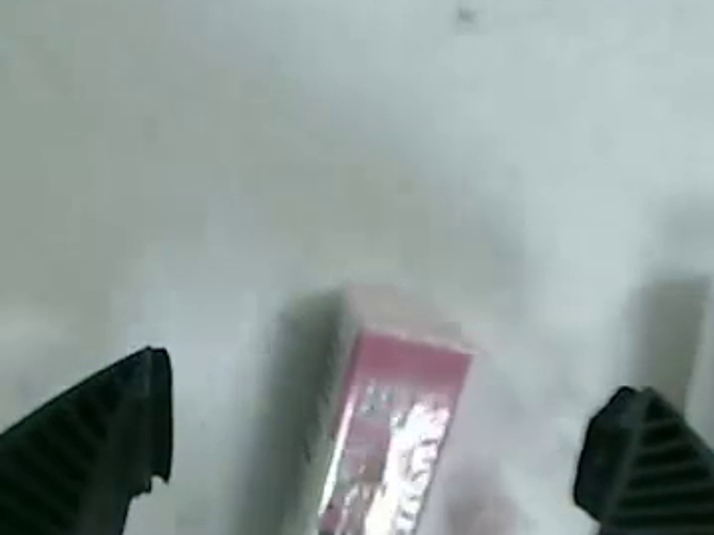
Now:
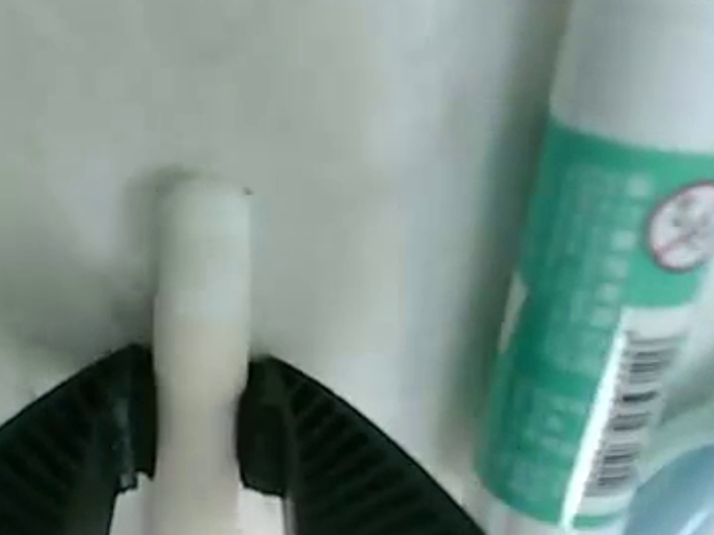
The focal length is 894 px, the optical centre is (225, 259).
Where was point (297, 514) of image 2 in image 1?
on the gripper
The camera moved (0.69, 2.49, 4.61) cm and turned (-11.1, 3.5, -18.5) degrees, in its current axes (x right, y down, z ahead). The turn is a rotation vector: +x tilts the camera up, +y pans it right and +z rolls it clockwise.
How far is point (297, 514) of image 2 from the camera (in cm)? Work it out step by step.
Same point in image 1: it moves with the camera, so can't triangulate
Depth ≈ 9.9 cm
